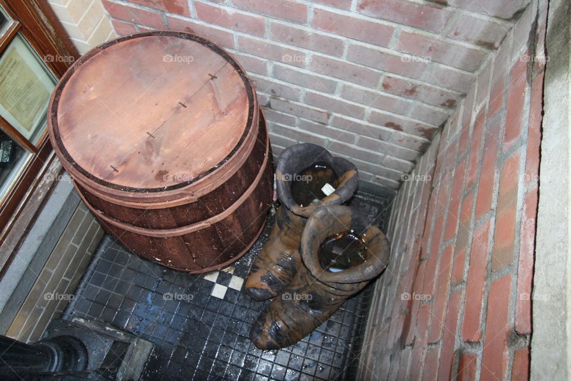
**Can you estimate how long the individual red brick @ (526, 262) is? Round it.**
7 inches

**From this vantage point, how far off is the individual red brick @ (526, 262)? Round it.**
25 inches

